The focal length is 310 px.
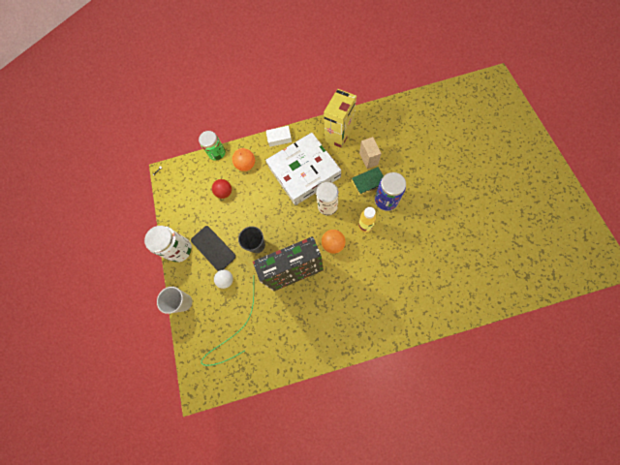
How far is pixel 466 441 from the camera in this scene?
1341 mm

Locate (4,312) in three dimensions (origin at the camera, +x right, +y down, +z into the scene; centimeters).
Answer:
(-164.8, 43.1, 166.0)

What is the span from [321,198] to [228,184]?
1.091 ft

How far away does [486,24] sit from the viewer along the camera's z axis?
79.85 inches

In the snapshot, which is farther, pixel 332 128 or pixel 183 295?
pixel 332 128

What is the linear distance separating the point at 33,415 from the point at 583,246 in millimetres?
2400

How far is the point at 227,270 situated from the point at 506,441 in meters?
1.407

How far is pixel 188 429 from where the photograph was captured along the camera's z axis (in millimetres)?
1429

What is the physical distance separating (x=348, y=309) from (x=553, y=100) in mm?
1894

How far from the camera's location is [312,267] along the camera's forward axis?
0.868 metres

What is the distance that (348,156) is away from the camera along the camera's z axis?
108.8cm

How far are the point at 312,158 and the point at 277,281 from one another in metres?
0.439

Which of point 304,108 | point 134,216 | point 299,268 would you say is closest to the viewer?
point 299,268

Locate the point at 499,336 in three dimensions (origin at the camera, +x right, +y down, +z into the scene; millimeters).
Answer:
(897, 493, 1458)

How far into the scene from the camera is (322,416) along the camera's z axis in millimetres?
1408

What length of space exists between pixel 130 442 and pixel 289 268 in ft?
4.432

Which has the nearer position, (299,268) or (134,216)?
(299,268)

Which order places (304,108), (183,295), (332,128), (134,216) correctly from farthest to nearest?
(304,108)
(134,216)
(332,128)
(183,295)

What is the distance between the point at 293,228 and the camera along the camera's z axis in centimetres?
102.2

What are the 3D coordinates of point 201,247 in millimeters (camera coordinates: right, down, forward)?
(-356, 49, 1014)

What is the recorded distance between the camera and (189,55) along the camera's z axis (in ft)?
6.968

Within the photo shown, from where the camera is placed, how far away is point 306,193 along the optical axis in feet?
3.326
